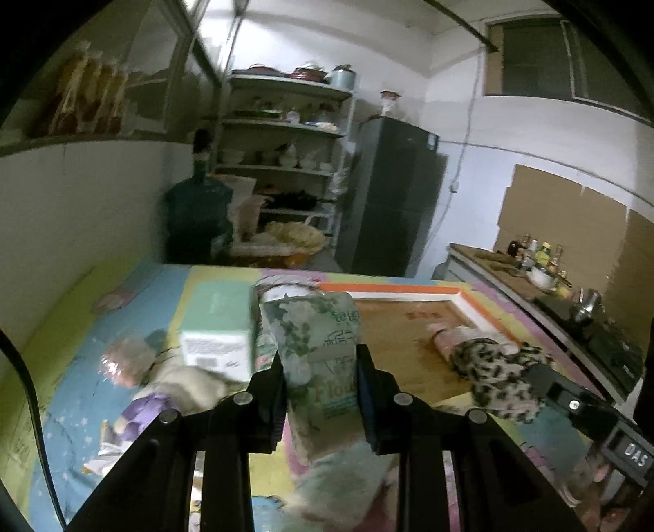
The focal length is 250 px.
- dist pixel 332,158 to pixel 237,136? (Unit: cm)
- Roughly 83 centimetres in a straight line.
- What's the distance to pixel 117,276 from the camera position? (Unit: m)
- The camera is 0.34 metres from pixel 117,276.
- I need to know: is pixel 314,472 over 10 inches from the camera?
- Nope
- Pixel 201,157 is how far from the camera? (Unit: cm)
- The depth is 77 centimetres.
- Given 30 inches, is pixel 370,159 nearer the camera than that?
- Nope
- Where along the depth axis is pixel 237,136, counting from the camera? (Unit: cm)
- Maybe 168 centimetres.
